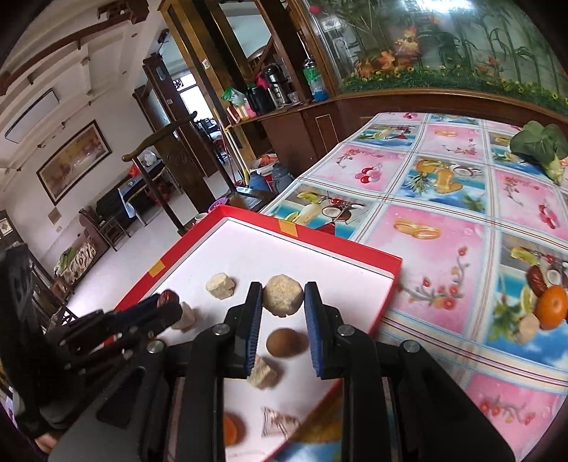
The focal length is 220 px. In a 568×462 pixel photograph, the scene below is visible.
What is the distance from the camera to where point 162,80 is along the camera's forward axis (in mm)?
2381

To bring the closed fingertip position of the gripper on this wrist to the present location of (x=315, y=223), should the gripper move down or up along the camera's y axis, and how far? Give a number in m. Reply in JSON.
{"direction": "up", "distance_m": 0.049}

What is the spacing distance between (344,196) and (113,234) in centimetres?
399.5

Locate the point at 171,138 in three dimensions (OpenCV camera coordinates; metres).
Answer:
(-0.540, -0.474, 0.909)

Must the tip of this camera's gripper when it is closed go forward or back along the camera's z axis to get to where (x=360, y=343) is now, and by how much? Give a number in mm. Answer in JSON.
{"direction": "back", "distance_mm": 62}

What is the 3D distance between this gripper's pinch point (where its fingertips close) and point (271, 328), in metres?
0.06

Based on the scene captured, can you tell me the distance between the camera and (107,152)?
125.80 inches

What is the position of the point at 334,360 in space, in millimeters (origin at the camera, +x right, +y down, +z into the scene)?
(19, 44, 66)

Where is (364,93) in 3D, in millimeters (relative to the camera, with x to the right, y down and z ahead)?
(468, -798, 986)

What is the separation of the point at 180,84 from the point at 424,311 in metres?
5.37

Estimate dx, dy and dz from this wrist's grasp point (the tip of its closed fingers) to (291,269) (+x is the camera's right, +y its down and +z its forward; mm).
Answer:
(8, -3, 79)

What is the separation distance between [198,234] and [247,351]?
0.25 metres

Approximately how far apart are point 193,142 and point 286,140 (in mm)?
2301

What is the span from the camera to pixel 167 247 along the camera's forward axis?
2.06 meters

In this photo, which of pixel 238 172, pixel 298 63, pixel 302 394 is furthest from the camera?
pixel 238 172

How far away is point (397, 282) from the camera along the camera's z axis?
6.40 inches

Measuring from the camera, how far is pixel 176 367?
6.2cm

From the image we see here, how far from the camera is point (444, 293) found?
13.4 cm

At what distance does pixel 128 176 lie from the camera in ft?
10.02

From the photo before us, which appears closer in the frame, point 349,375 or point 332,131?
point 349,375

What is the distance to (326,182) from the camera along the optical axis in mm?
312

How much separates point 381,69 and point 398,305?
1.26m

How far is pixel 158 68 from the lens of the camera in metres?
2.24

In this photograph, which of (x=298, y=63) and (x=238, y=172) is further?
(x=238, y=172)

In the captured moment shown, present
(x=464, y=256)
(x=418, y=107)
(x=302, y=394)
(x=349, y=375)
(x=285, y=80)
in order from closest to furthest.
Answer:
1. (x=349, y=375)
2. (x=302, y=394)
3. (x=464, y=256)
4. (x=418, y=107)
5. (x=285, y=80)

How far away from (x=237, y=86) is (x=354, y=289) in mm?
2064

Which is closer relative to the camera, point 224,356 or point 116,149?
point 224,356
